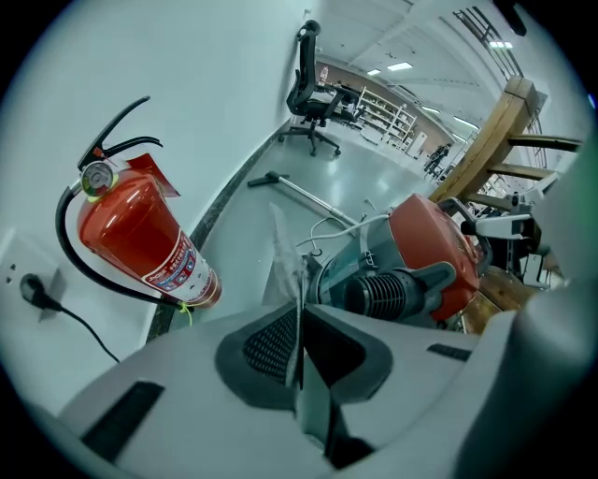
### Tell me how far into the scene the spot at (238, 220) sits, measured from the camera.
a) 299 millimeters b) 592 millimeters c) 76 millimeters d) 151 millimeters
b)

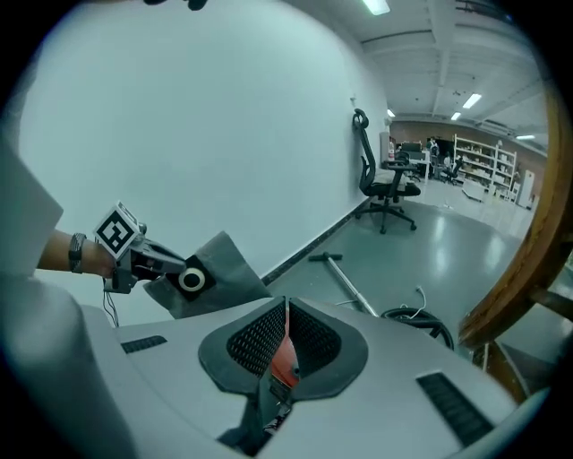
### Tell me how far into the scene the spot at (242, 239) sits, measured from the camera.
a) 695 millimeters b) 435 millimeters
a)

